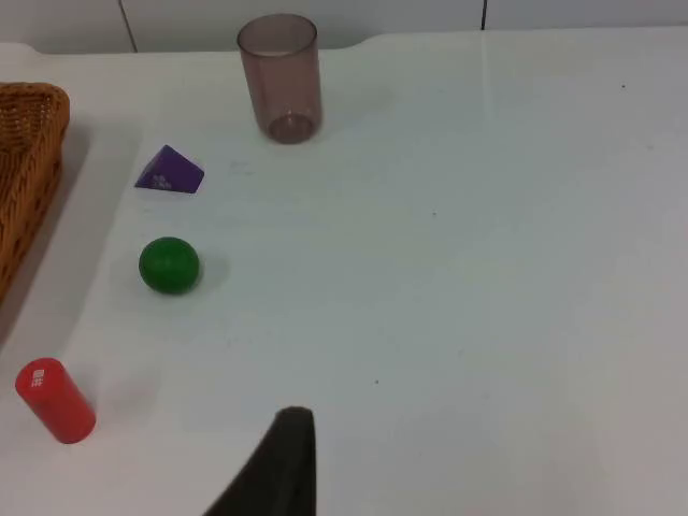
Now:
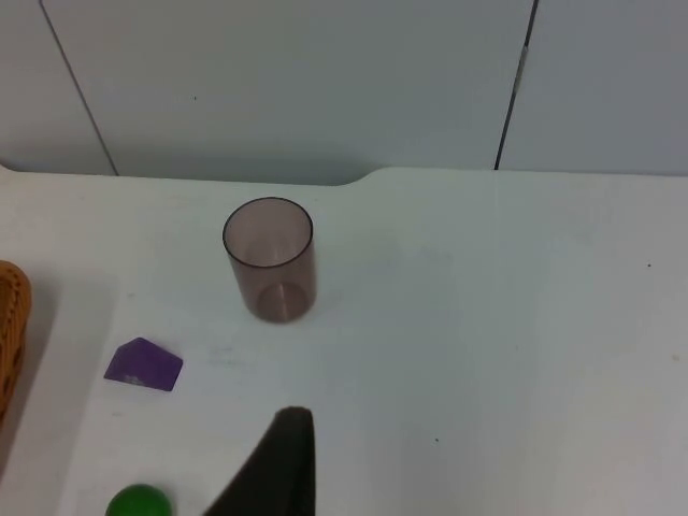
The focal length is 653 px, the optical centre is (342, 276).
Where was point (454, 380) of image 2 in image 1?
[449, 174]
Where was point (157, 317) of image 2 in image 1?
[180, 146]
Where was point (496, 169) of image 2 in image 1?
[482, 29]
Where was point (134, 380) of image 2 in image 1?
[162, 181]
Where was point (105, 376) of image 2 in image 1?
[136, 185]
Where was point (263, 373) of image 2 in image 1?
[277, 178]
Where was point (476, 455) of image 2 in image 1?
[471, 221]
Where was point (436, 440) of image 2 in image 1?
[434, 214]
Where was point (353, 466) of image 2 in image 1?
[359, 234]
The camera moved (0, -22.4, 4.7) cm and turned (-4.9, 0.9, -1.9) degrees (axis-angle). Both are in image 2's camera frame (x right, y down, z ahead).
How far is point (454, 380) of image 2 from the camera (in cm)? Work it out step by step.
Match in image 1: (449, 174)
Lens distortion: small
With the camera's turn undone = (449, 174) rotated by (4.9, -0.9, 1.9) degrees = (445, 120)
Shift in y = 120 - 380 = -260 px
Pixels from centre = 120 - 276 = -156 px
Depth = (focal length × move down - pixels from centre × move ahead) / shift = (653 × (-22.4) - (-156) × 4.7) / (-260) = (-14627.2 - (-733.2)) / (-260) = -13894 / (-260) = 53.4 cm
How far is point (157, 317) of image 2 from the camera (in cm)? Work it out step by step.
Match in image 1: (180, 146)
Lens distortion: small
With the camera's turn undone = (180, 146) rotated by (4.9, -0.9, 1.9) degrees = (171, 80)
Shift in y = 80 - 317 = -237 px
Pixels from centre = 80 - 276 = -196 px
Depth = (focal length × move down - pixels from centre × move ahead) / shift = (653 × (-22.4) - (-196) × 4.7) / (-237) = (-14627.2 - (-921.2)) / (-237) = -13706 / (-237) = 57.8 cm
